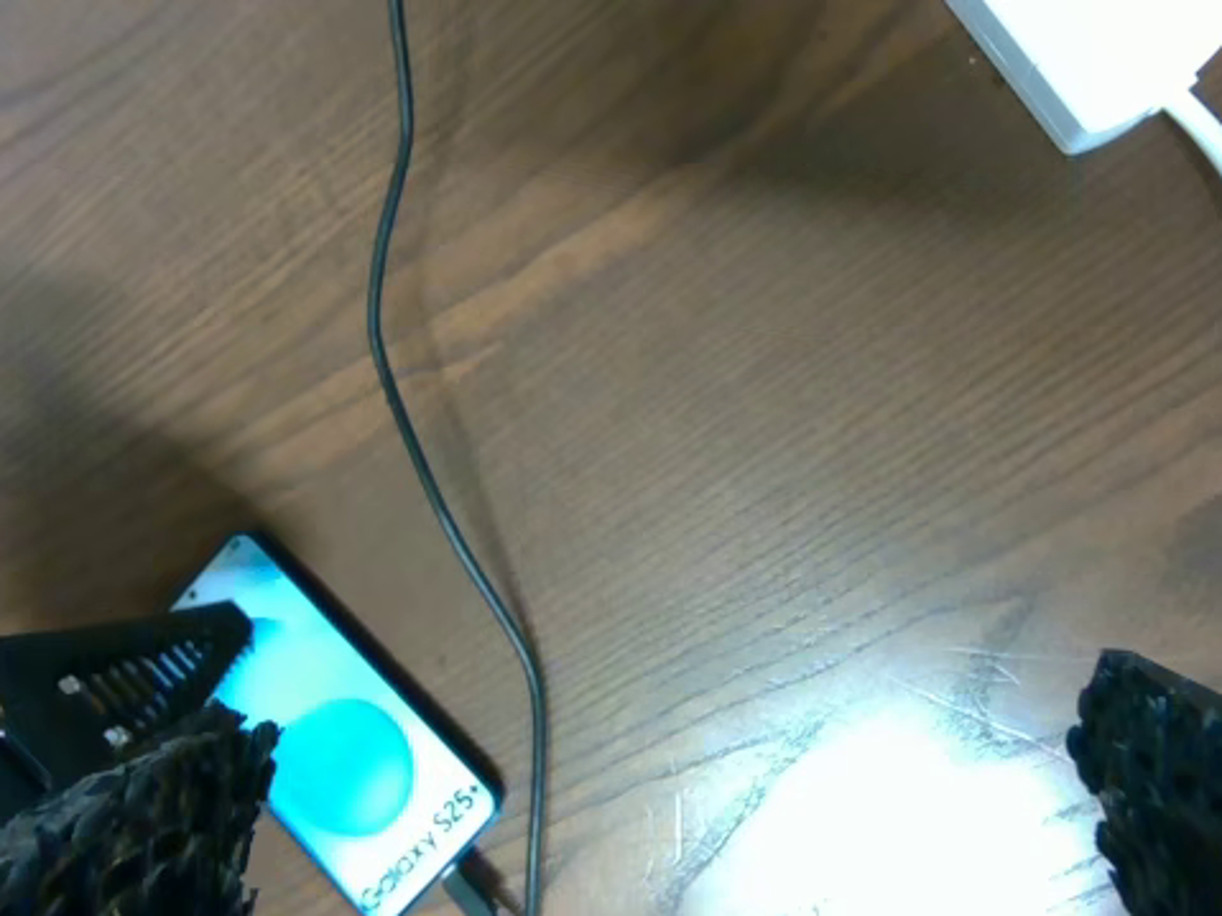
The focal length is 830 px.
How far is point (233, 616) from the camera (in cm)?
29.5
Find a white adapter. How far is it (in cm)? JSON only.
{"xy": [1098, 59], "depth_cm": 24.8}
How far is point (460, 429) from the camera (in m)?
0.325
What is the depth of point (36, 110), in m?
0.368
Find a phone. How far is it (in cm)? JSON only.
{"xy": [383, 794], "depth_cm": 32.6}
